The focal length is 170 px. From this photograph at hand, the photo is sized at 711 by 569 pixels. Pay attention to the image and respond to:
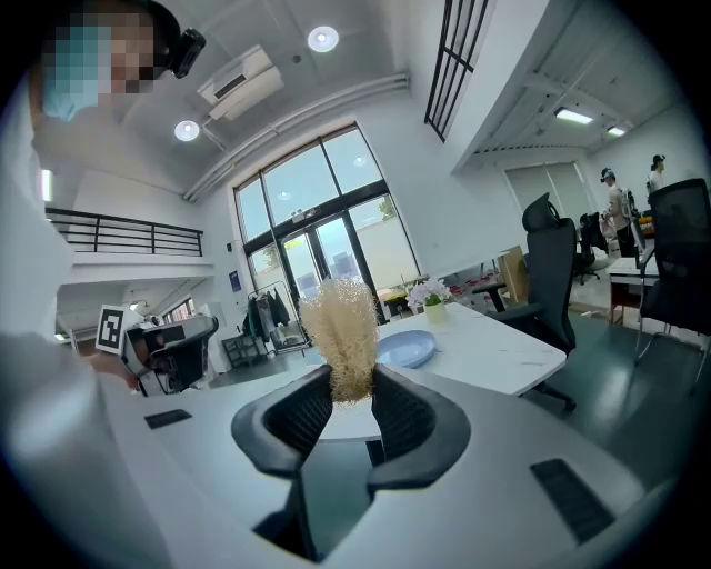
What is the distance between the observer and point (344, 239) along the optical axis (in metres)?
3.255

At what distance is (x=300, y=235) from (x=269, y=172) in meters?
1.995

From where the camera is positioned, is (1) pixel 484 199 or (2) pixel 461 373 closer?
(2) pixel 461 373

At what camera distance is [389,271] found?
3.116 metres

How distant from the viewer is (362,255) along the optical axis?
125.09 inches

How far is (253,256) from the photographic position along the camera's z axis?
144.23 inches

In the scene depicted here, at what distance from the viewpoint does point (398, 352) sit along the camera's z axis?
57.9cm

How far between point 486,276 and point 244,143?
5380 millimetres

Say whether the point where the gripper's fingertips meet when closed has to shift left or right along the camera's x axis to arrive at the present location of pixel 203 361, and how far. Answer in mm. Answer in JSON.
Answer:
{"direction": "left", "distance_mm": 227}

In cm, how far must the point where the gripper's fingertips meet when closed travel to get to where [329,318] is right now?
3.0

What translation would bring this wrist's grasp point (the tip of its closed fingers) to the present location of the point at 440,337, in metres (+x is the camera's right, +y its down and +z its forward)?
(0.334, 0.155, 0.458)

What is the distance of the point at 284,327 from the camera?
3643 millimetres

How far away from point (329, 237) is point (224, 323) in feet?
10.966

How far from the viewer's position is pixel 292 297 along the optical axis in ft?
11.372

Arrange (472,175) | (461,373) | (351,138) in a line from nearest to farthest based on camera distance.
(461,373) → (472,175) → (351,138)

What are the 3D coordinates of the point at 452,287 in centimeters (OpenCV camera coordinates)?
(147.2, 9.0, 225.0)

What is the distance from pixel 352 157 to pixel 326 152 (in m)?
0.648

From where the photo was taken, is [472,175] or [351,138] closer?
[472,175]

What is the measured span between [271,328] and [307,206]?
8.720ft

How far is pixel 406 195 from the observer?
8.892 feet

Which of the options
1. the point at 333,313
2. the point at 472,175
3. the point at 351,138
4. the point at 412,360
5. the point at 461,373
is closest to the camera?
the point at 333,313

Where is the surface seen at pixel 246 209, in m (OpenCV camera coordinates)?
(-2.720, -1.836, 3.687)

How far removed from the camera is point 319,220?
130.03 inches

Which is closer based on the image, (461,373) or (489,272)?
(461,373)

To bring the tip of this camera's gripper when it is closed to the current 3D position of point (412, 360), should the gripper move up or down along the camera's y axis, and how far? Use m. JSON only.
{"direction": "down", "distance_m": 0.197}

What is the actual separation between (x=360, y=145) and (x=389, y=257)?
8.545 ft

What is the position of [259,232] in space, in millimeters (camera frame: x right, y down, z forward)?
(-2207, -1148, 3610)
